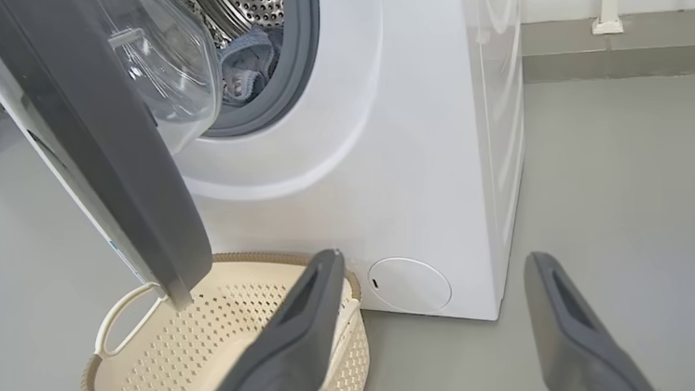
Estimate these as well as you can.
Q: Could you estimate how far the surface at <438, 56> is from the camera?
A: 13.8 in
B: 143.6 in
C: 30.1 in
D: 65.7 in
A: A
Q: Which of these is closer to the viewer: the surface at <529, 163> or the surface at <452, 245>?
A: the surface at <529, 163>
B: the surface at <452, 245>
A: B
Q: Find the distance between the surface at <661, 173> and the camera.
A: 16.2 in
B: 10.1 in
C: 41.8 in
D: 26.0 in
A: D
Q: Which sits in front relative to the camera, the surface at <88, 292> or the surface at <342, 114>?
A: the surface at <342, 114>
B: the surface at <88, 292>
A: A
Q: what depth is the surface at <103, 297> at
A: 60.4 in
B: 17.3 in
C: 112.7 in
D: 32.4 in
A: D
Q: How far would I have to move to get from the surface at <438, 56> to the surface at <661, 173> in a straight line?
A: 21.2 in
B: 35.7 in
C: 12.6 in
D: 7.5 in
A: A
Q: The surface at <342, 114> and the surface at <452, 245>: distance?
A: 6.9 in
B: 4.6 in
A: A
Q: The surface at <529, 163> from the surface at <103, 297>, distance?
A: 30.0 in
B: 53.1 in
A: A
